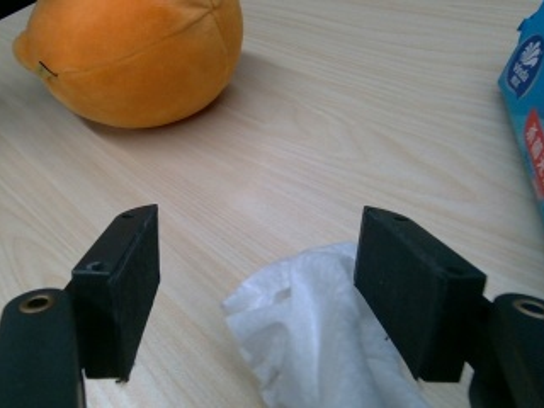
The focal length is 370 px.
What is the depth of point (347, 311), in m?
0.118
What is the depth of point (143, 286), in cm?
8.9
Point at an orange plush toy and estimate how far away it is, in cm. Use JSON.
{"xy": [133, 58], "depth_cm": 20.5}
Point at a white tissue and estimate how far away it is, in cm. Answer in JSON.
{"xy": [322, 356], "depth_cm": 11.7}
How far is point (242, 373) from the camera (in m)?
0.146
